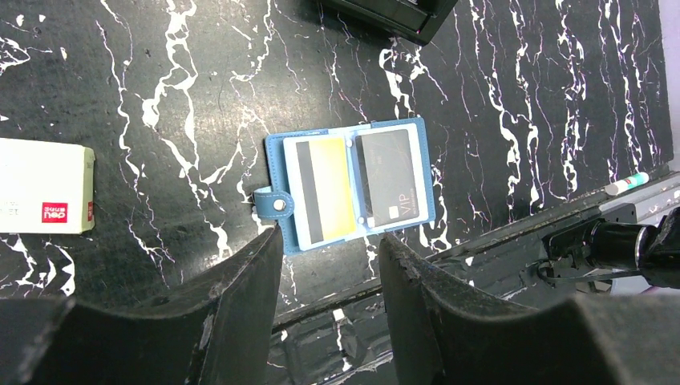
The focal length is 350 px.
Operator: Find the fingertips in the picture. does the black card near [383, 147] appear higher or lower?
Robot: Higher
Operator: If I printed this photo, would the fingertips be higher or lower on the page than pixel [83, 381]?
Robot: Higher
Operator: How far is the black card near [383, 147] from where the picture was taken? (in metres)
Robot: Around 0.321 m
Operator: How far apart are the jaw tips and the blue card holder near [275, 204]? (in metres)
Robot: Around 0.125 m
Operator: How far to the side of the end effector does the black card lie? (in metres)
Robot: Right: 0.048 m
